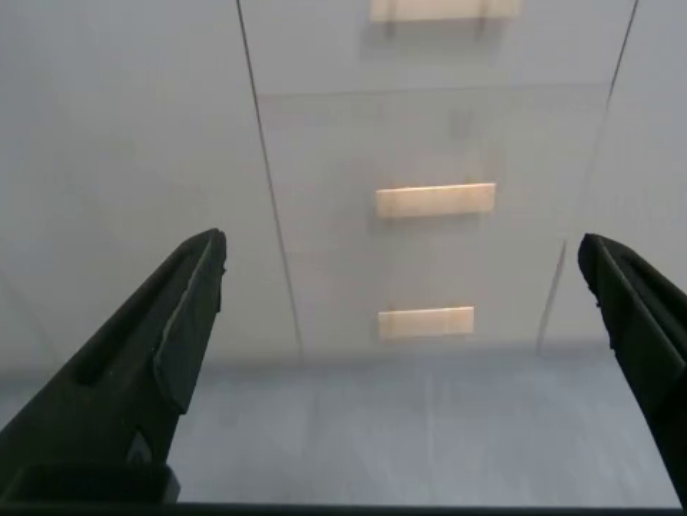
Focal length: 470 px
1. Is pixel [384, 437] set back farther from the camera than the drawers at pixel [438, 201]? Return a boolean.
True
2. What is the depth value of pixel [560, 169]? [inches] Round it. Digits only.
22
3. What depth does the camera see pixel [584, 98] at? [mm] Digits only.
490
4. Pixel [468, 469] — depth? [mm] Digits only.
709
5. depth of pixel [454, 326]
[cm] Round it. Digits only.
74
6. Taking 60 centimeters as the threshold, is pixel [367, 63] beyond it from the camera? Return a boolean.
False
